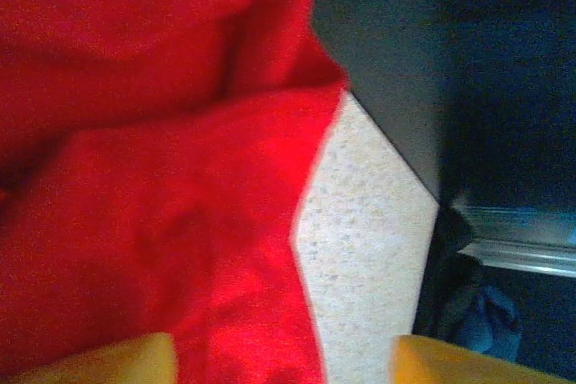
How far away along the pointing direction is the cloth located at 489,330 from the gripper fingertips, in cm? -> ~22.4 cm.
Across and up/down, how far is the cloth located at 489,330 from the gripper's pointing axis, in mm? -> Right by 208 mm; down by 208 mm.
